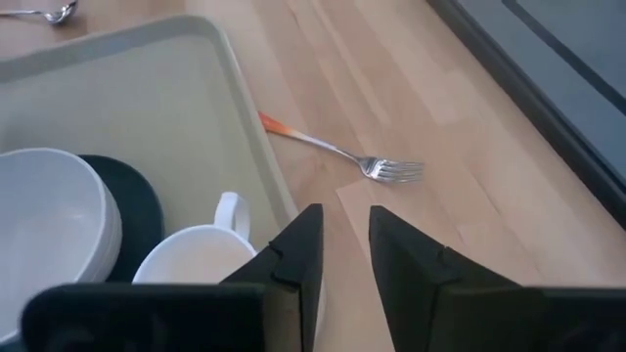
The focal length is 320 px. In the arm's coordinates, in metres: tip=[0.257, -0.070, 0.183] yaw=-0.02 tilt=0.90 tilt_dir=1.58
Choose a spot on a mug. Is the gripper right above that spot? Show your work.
Mug: at (201, 256)
Where the gripper would land: (332, 312)
Offset right in the image ≈ -0.092 m
Offset up in the image ≈ 0.024 m
Image right, in the arm's axes = (cos(yaw), sin(yaw)) = (cos(-0.02), sin(-0.02)) = (1.000, -0.020)
Image up, in the arm's axes = (-sin(yaw), cos(yaw)) = (0.020, 1.000)
Move = offset right × image right + offset up × image up = -0.092 × (1.000, -0.020) + 0.024 × (0.020, 1.000) = (-0.092, 0.026) m
Target = tip + move = (0.257, -0.070) + (-0.092, 0.026) = (0.165, -0.044) m
Length of the move = √((-0.092)² + 0.026²) = 0.096 m
Lined up (within 0.02 m)? 0.096 ≥ 0.02, so no
